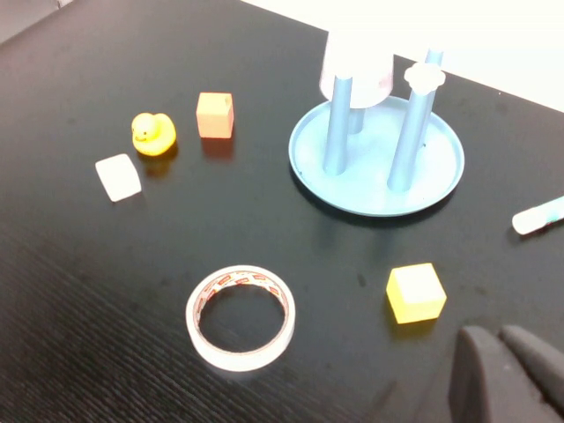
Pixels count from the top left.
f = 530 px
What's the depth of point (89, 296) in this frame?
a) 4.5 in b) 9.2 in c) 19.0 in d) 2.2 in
c
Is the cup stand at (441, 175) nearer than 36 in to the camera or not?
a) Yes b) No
a
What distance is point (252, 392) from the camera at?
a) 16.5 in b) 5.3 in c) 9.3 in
a
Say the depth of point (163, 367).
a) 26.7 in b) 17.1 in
b
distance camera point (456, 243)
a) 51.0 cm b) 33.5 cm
a
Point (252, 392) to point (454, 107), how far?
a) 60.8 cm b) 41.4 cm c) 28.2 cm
b
